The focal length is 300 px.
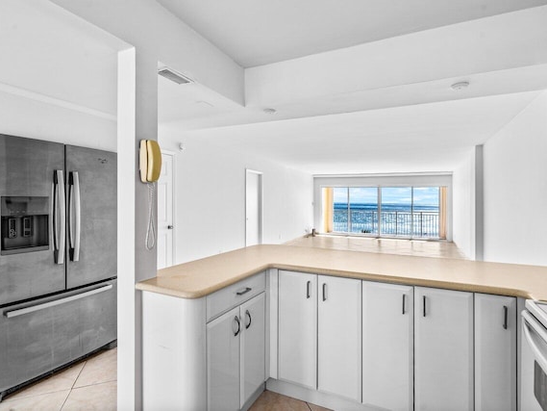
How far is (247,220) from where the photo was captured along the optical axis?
21.8 ft

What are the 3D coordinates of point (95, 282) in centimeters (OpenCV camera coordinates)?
(-164, 71, 288)

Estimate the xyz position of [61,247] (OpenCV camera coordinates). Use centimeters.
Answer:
(-174, 35, 258)

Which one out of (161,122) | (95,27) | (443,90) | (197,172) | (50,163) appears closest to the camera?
(95,27)

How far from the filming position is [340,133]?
14.7ft

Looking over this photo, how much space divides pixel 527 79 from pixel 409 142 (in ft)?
10.8

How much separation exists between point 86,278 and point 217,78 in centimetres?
210

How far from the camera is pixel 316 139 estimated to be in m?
4.92

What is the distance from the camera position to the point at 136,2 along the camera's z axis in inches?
65.6

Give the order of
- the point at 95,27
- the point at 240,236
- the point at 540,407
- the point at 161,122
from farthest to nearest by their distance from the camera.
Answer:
the point at 240,236 → the point at 161,122 → the point at 95,27 → the point at 540,407

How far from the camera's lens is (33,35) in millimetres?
1853

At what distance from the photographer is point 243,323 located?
187 cm

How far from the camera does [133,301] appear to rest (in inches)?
65.0

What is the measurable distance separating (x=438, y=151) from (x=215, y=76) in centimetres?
509

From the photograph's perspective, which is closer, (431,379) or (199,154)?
(431,379)

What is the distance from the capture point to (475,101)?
283 cm

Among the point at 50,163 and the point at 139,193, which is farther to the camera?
the point at 50,163

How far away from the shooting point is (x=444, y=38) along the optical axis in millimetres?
1889

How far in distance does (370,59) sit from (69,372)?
11.4ft

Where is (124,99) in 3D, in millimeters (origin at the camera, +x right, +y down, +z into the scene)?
(-821, -586, 1722)

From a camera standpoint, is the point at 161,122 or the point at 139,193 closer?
the point at 139,193

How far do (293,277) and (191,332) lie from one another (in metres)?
0.78

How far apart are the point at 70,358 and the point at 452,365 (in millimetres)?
2934
